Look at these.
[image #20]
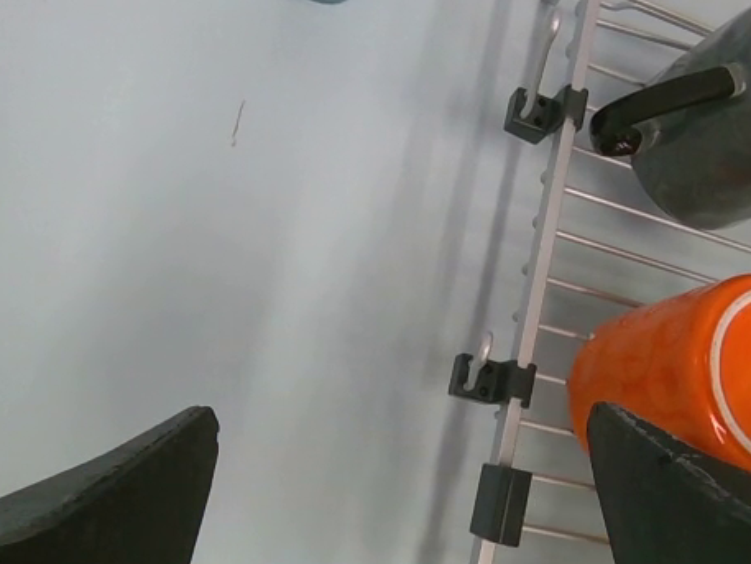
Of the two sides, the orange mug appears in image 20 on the right.
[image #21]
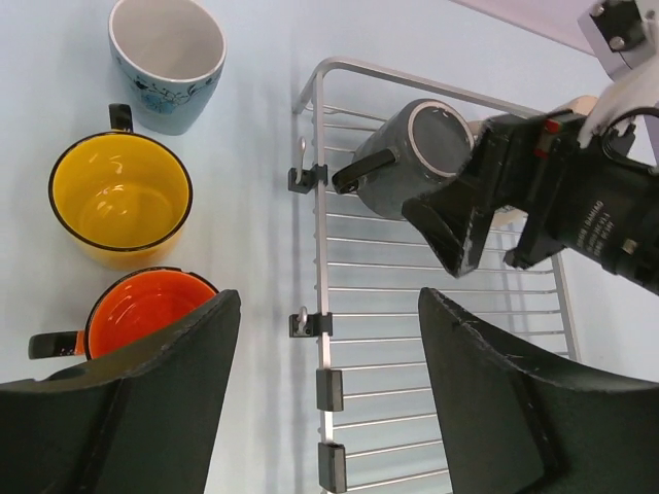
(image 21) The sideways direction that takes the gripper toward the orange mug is left.
